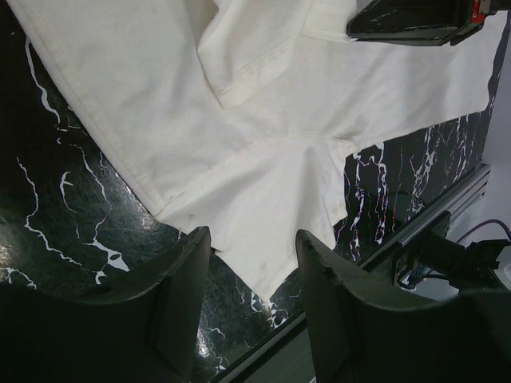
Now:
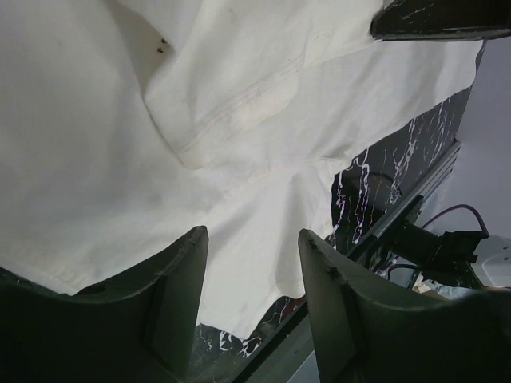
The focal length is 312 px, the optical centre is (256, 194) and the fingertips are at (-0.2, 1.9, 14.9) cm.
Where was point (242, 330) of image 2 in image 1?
[262, 288]
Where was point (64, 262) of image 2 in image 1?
[134, 159]
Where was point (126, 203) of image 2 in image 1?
[179, 126]
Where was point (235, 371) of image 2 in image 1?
[264, 339]
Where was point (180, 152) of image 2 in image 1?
[220, 94]
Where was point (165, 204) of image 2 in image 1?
[205, 135]
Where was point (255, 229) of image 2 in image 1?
[274, 187]
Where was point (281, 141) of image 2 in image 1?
[296, 115]
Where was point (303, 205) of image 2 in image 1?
[316, 176]
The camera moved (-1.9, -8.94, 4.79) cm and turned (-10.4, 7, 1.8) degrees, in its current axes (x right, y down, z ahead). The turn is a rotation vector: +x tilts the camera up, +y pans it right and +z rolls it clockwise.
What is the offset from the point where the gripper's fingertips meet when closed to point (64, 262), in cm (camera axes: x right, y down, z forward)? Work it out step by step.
Same point in image 1: (134, 159)
Lens distortion: small
With the camera's turn undone = (134, 159) rotated by (10.4, -7, -1.8) degrees = (80, 101)
Parallax in y = 101 - 262 = -161 px
Pixels from centre = 101 - 194 = -93 px
Depth = (focal length · move down - pixels from centre · move ahead) / parallax = (312 · (-8.94) - (-93) · 4.79) / (-161) = (-2789.28 - (-445.47)) / (-161) = -2343.81 / (-161) = 14.6 cm
Right of the camera ≈ -9.2 cm
Down from the camera ≈ 3.2 cm
From the fingertips = (right, down, depth) - fingertips = (-9.2, 3.2, 14.6) - (-0.2, 1.9, 14.9) = (-9.0, 1.3, -0.3) cm
Is that point where the fingertips would close? no
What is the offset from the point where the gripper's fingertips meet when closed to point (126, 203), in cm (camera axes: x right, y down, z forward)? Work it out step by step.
Same point in image 1: (179, 126)
Lens distortion: small
With the camera's turn undone = (179, 126) rotated by (10.4, -7, -1.8) degrees = (128, 63)
Parallax in y = 63 - 203 = -140 px
Pixels from centre = 63 - 194 = -131 px
Depth = (focal length · move down - pixels from centre · move ahead) / parallax = (312 · (-8.94) - (-131) · 4.79) / (-140) = (-2789.28 - (-627.49)) / (-140) = -2161.79 / (-140) = 15.4 cm
Right of the camera = (x - centre x) · depth / focal length = (126 - 256) · 15.4 / 312 = -6.4 cm
Down from the camera = (y - centre y) · depth / focal length = (203 - 194) · 15.4 / 312 = 0.4 cm
From the fingertips = (right, down, depth) - fingertips = (-6.4, 0.4, 15.4) - (-0.2, 1.9, 14.9) = (-6.2, -1.5, 0.5) cm
Is that point where the fingertips would close? no
